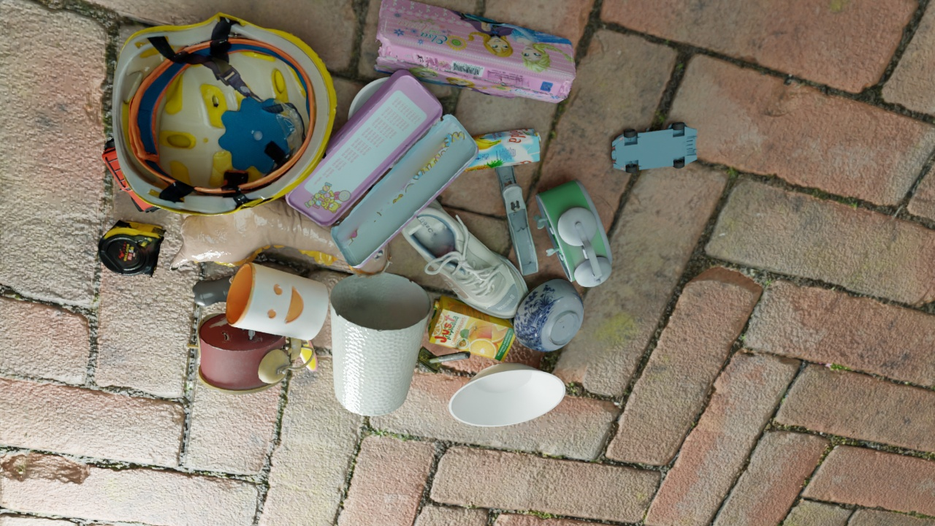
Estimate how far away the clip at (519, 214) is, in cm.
88.9
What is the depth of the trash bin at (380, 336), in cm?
92.0
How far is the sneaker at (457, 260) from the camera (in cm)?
89.3
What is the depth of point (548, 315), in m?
0.92
